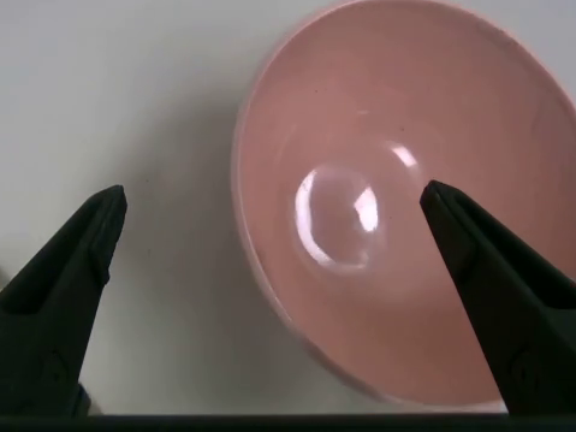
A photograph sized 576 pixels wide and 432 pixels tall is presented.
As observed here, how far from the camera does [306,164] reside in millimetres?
194

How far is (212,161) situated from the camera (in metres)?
0.206

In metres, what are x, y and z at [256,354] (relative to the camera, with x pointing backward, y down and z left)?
(-0.194, 0.068, 0.016)

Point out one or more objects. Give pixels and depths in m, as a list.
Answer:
- bowl [361, 155]: 0.205 m

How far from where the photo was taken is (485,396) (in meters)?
0.138

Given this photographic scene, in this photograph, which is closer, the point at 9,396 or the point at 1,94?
the point at 9,396

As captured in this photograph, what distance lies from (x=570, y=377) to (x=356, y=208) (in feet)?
0.442

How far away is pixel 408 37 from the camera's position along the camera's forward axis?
171 mm

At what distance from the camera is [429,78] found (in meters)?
0.184

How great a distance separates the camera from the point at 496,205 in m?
0.188

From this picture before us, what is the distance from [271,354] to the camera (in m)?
0.196

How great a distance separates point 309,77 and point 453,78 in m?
0.064

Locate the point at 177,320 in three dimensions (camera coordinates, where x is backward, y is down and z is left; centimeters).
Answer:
(-18.6, 5.0, 5.4)

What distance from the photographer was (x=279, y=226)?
0.183 meters

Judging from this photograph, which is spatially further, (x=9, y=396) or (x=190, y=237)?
(x=190, y=237)

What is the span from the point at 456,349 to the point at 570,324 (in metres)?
0.086

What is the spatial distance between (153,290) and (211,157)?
0.074 metres
